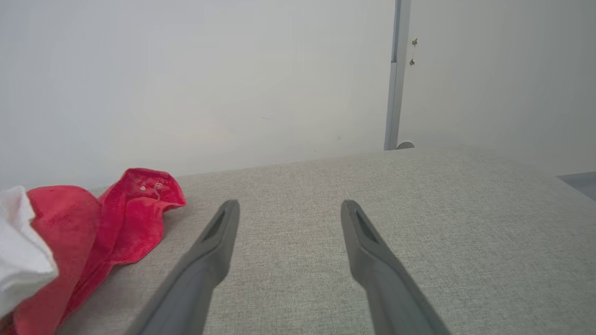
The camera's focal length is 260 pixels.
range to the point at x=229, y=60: 43.2 centimetres.
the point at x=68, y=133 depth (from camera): 46.1 centimetres.
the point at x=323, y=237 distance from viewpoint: 22.9 centimetres.
